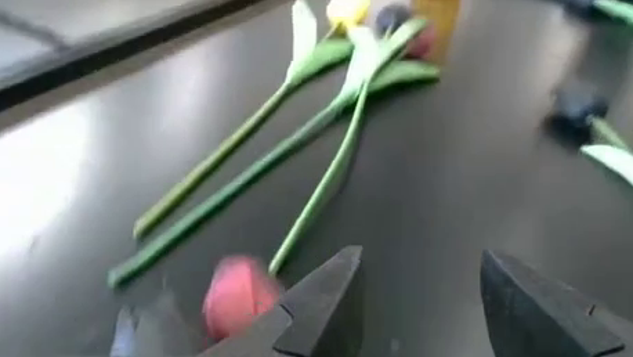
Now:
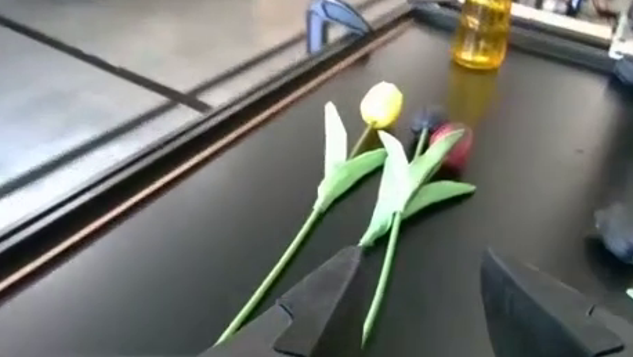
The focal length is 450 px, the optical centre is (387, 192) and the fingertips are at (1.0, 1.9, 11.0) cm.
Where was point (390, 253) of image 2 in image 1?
[356, 121]
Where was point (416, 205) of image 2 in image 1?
[383, 80]
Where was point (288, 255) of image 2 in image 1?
[257, 117]
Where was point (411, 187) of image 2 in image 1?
[378, 61]
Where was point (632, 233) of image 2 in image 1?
[585, 97]
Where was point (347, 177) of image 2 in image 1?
[317, 60]
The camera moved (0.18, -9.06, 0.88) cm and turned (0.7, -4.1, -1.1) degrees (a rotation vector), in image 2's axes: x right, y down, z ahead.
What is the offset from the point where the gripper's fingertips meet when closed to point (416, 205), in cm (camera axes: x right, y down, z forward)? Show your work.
In image 1: (383, 80)
Lens distortion: small
Corrected for the turn = (383, 80) rotated by (-0.7, 4.1, 1.1) degrees = (417, 86)
Shift in y = 86 − 205 = -119 px
Pixels from centre = 86 − 192 = -106 px
Depth = (focal length × move down − pixels from centre × move ahead) / shift = (450 × (-9.06) − (-106) × 0.88) / (-119) = (-4077 − (-93.28)) / (-119) = -3983.72 / (-119) = 33.5 cm
Right of the camera = (x − centre x) × depth / focal length = (416 − 387) × 33.5 / 450 = 2.2 cm
Down from the camera = (y − centre y) × depth / focal length = (205 − 192) × 33.5 / 450 = 1.0 cm
From the fingertips = (right, down, depth) − fingertips = (2.2, 1.0, 33.5) − (1.0, 1.9, 11.0) = (1.2, -0.9, 22.5) cm
Would the fingertips close on that exact spot? no
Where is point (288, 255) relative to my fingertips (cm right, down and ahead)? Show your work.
In image 1: (257, 117)
Lens distortion: small
Corrected for the turn = (257, 117) rotated by (-0.7, 4.1, 1.1) degrees = (293, 122)
Shift in y = 122 − 255 = -133 px
Pixels from centre = 122 − 192 = -70 px
Depth = (focal length × move down − pixels from centre × move ahead) / shift = (450 × (-9.06) − (-70) × 0.88) / (-133) = (-4077 − (-61.6)) / (-133) = -4015.4 / (-133) = 30.2 cm
Right of the camera = (x − centre x) × depth / focal length = (288 − 387) × 30.2 / 450 = -6.6 cm
Down from the camera = (y − centre y) × depth / focal length = (255 − 192) × 30.2 / 450 = 4.2 cm
From the fingertips = (right, down, depth) − fingertips = (-6.6, 4.2, 30.2) − (1.0, 1.9, 11.0) = (-7.6, 2.3, 19.2) cm
Would the fingertips close on that exact spot? no
